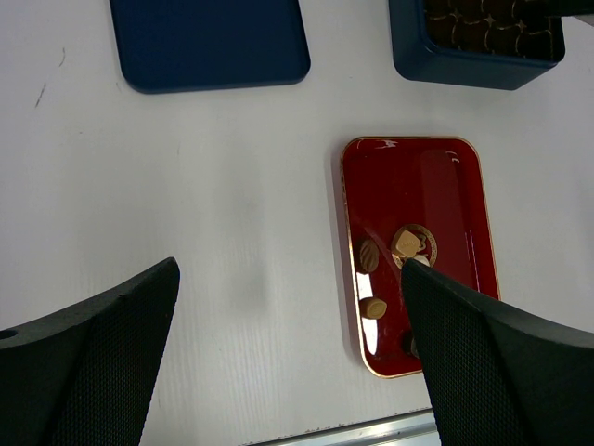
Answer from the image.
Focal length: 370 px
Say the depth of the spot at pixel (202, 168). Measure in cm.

34 cm

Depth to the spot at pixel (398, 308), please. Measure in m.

0.37 m

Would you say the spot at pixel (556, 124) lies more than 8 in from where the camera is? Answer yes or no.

yes

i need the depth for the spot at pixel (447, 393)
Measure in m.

0.11 m

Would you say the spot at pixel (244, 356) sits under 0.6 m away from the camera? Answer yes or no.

yes

